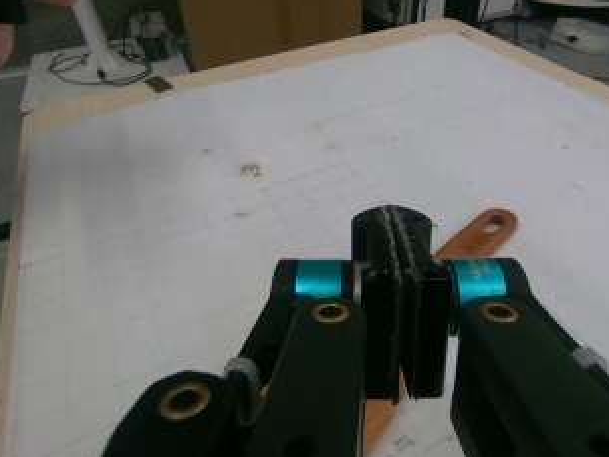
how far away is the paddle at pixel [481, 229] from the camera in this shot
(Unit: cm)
27.4
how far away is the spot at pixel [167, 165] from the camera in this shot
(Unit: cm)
37.7
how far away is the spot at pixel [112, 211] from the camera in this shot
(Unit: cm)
33.8
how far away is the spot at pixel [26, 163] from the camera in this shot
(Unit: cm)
40.5
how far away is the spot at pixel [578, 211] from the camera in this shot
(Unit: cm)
28.6
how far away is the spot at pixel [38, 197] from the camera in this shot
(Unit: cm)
36.1
